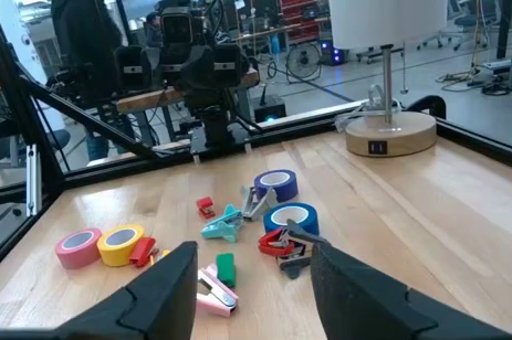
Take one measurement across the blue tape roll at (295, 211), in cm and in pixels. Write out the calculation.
Physical span ≈ 5.9 cm
Opposite edges: (264, 217), (317, 219)
Span in the image = √((317 - 264)² + (219 - 217)²) = 53 px
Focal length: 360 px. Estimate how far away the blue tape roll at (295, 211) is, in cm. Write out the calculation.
Distance from the camera = focal length · physical span / span in the image = 360 · 5.9 / 53 = 40.1 cm
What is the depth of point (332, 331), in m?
0.090
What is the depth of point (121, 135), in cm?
71.7
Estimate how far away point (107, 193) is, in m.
0.687
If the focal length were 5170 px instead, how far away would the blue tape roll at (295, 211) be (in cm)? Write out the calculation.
Distance from the camera = focal length · physical span / span in the image = 5170 · 5.9 / 53 = 575.5 cm
